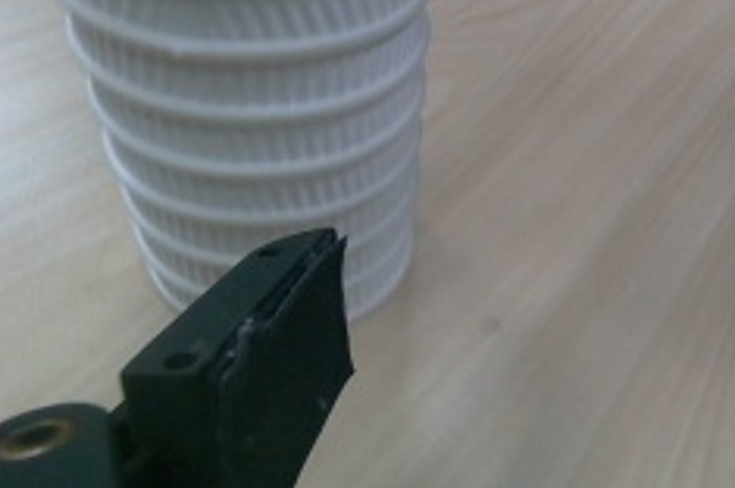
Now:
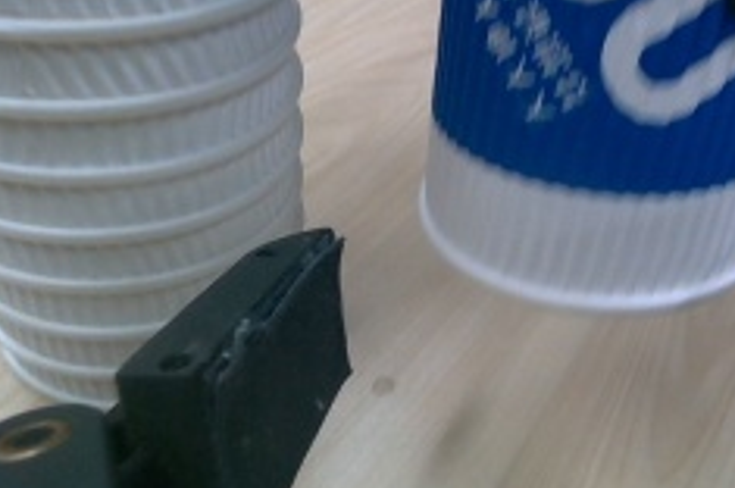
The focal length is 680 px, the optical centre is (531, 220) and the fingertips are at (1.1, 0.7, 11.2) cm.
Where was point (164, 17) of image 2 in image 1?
out of view
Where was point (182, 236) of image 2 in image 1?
[325, 175]
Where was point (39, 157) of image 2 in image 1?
[213, 97]
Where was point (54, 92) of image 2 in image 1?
[232, 36]
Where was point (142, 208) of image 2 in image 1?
[294, 146]
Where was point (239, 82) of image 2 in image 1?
[383, 31]
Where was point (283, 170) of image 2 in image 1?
[408, 117]
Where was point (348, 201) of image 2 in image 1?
[449, 152]
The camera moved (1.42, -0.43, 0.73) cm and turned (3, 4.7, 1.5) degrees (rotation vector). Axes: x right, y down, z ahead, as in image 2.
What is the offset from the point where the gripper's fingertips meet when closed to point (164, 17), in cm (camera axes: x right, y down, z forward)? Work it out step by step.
Match in image 1: out of view, so can't triangulate
Estimated depth ≈ 11.2 cm
Right of the camera = (x - centre x) · depth / focal length = (164 - 531) · 11.2 / 680 = -6.0 cm
Down from the camera = (y - centre y) · depth / focal length = (17 - 220) · 11.2 / 680 = -3.3 cm
From the fingertips = (right, down, depth) - fingertips = (-6.0, -3.3, 11.2) - (1.1, 0.7, 11.2) = (-7.1, -4.0, 0.0) cm
If I closed now, would that point be between the fingertips? no
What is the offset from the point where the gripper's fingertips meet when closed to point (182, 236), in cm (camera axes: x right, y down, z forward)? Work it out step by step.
Match in image 1: (325, 175)
Lens distortion: small
With the camera's turn undone = (325, 175) rotated by (-3, -4.7, -1.5) degrees = (262, 216)
Shift in x = 262 - 182 = 80 px
Pixels from centre = 262 - 531 = -269 px
Depth = (focal length · move right - pixels from centre · move ahead) / shift = (680 · 1.42 - (-269) · 0.73) / 80 = (965.6 - (-196.37)) / 80 = 1161.97 / 80 = 14.5 cm
Right of the camera = (x - centre x) · depth / focal length = (182 - 531) · 14.5 / 680 = -7.4 cm
Down from the camera = (y - centre y) · depth / focal length = (236 - 220) · 14.5 / 680 = 0.3 cm
From the fingertips = (right, down, depth) - fingertips = (-7.4, 0.3, 14.5) - (1.1, 0.7, 11.2) = (-8.5, -0.4, 3.3) cm
If I closed now, would that point be between the fingertips? no
